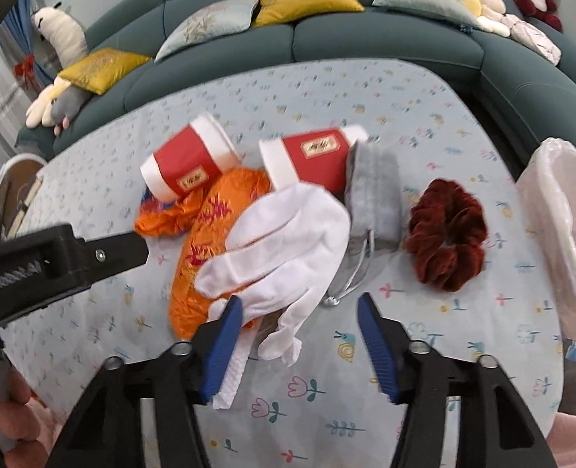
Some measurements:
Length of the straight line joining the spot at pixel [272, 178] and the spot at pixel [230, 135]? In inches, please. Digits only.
5.9
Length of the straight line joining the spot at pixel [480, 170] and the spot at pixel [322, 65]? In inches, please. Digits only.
11.8
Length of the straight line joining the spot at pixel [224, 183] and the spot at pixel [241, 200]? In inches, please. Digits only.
1.1
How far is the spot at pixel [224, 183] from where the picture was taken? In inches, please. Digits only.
7.8
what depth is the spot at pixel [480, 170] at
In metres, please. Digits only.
0.189
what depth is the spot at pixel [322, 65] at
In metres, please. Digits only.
0.345
